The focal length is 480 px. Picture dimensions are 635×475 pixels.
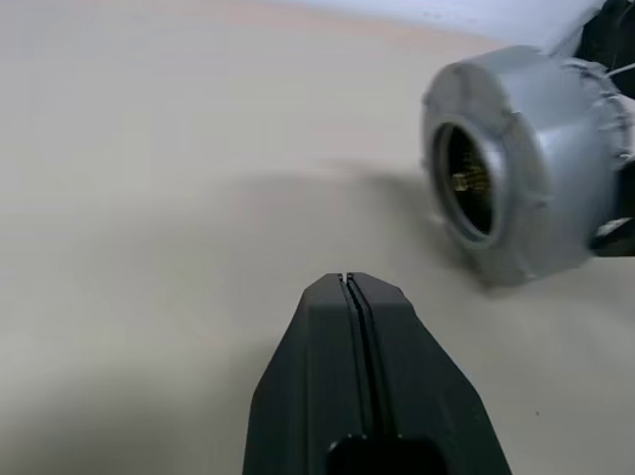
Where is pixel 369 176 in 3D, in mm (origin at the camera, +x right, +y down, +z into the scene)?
(27, -32, 256)

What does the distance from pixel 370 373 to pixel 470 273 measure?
0.152 metres

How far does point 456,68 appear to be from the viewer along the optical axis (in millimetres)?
177

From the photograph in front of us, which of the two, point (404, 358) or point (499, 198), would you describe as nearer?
point (404, 358)

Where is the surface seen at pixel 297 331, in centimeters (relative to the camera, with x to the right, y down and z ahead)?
(-0.3, 1.5, 7.5)

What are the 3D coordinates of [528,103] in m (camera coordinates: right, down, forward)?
(0.065, -0.041, 0.151)

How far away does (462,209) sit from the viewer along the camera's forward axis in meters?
0.202

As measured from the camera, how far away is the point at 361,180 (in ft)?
0.823

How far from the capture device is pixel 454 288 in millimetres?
197

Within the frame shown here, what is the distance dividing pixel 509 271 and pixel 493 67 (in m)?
0.072

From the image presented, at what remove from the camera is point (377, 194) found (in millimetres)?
242

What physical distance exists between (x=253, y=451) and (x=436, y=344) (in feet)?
0.097

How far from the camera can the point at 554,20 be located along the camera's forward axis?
86.7cm

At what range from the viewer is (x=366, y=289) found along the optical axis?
83mm

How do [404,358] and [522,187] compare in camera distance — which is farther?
[522,187]

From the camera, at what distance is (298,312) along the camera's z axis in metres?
0.079

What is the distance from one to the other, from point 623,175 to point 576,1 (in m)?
0.882

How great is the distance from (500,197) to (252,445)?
12.8 centimetres

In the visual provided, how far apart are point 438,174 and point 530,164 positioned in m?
0.058

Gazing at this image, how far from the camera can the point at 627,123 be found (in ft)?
0.500
